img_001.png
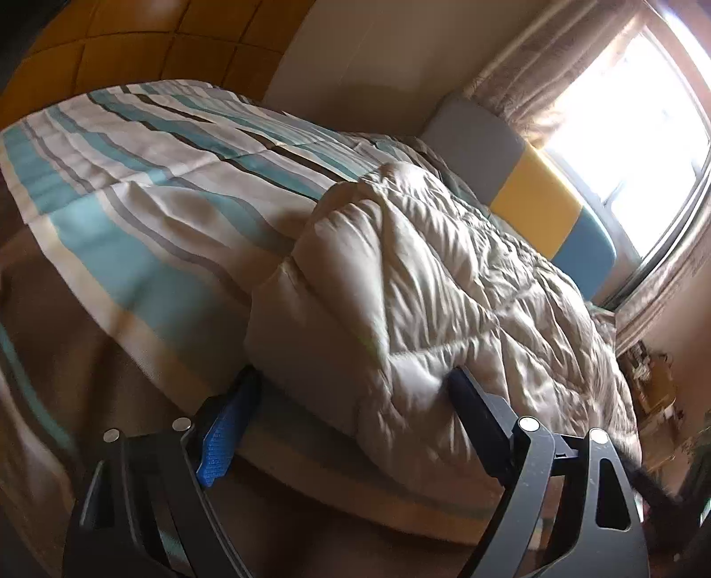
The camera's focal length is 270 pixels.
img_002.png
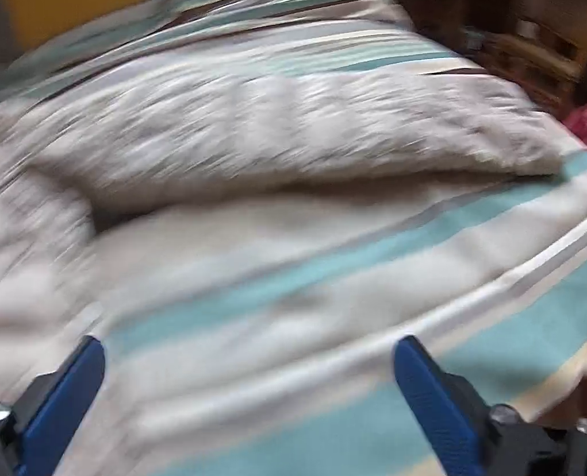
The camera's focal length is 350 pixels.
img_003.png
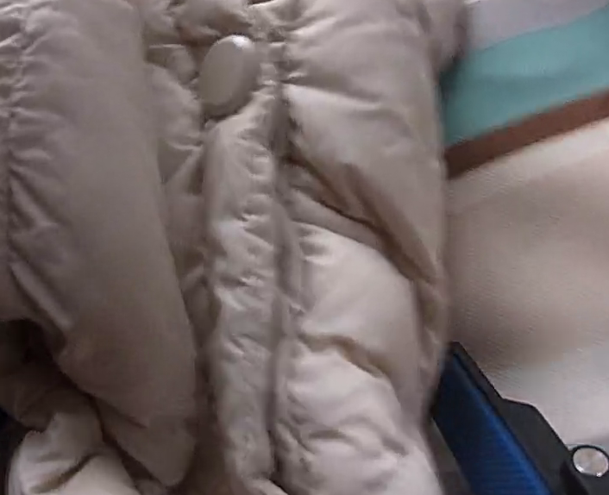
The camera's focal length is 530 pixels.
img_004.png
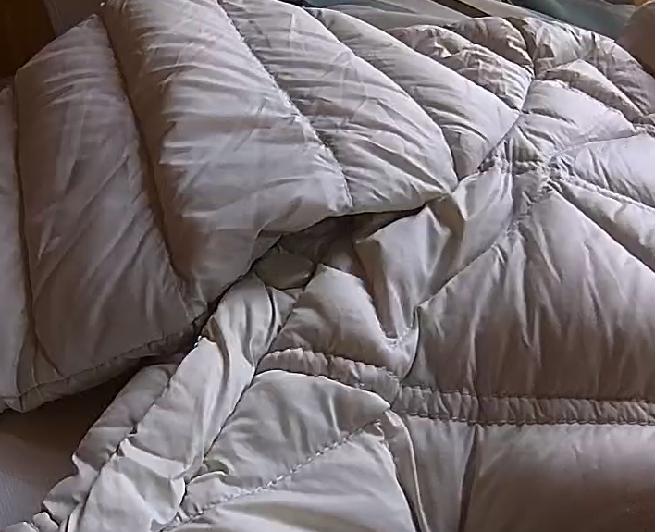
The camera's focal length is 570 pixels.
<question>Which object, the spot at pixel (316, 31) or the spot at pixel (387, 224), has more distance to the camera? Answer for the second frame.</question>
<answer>the spot at pixel (316, 31)</answer>
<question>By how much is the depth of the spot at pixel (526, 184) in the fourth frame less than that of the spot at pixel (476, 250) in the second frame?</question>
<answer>58 mm</answer>
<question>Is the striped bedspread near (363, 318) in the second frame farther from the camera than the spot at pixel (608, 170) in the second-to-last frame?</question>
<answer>yes</answer>
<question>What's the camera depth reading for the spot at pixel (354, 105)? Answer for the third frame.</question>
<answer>about 93 mm</answer>
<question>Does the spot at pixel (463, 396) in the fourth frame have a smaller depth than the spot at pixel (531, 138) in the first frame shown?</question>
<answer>yes</answer>
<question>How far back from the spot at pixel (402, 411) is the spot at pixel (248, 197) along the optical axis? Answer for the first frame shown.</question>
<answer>about 126 mm</answer>
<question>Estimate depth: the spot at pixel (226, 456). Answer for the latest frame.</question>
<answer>about 97 mm</answer>
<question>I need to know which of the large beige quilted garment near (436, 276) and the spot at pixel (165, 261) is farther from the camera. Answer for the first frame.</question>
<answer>the spot at pixel (165, 261)</answer>
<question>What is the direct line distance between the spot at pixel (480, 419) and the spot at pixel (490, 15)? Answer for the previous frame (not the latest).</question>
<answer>about 100 mm</answer>
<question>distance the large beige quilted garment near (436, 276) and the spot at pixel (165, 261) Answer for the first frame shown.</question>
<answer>about 162 mm</answer>
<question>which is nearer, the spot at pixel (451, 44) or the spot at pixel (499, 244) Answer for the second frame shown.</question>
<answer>the spot at pixel (499, 244)</answer>
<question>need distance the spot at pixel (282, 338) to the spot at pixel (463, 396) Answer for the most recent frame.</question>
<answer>about 39 mm</answer>
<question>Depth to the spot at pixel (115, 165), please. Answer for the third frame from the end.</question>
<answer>about 229 mm</answer>
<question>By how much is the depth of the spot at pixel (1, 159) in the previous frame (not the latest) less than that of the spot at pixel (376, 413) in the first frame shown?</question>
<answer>23 mm</answer>
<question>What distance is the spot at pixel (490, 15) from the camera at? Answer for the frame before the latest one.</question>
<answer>about 128 mm</answer>
